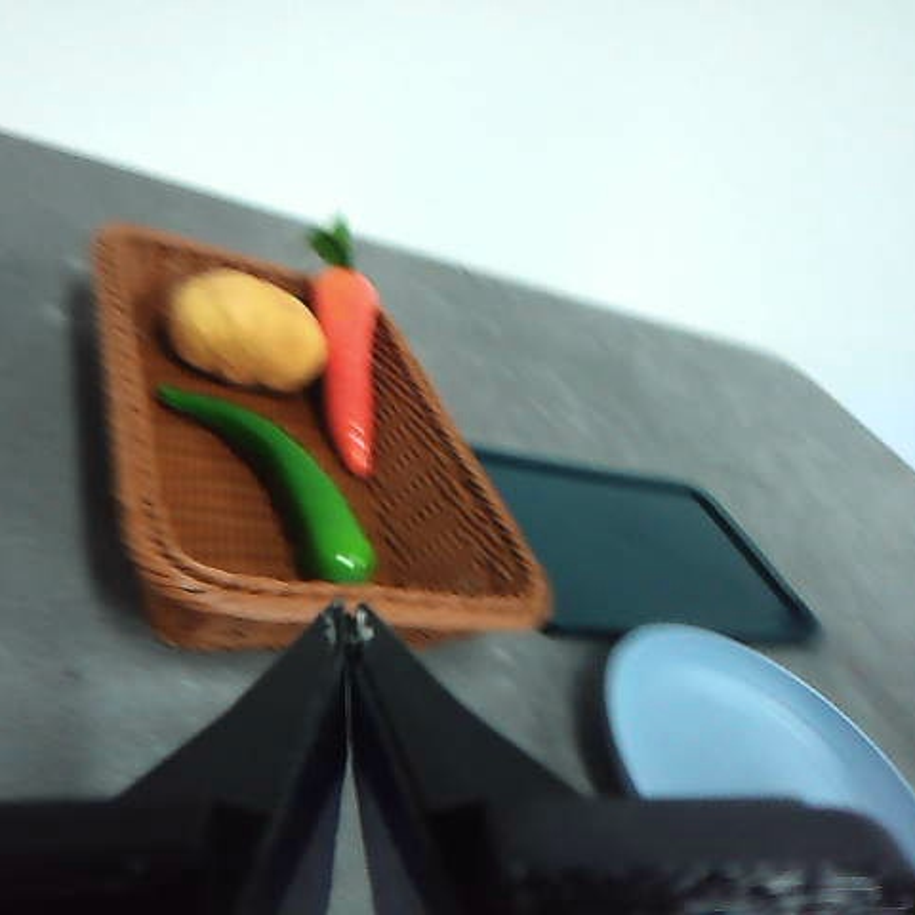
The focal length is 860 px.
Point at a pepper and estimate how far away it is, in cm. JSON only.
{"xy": [279, 479], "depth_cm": 42.5}
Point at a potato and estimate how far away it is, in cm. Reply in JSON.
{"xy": [243, 330], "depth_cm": 47.8}
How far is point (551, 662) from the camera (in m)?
0.459
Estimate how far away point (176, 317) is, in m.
0.483
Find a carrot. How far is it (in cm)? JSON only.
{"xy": [347, 365], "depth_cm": 50.9}
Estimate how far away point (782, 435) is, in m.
0.923
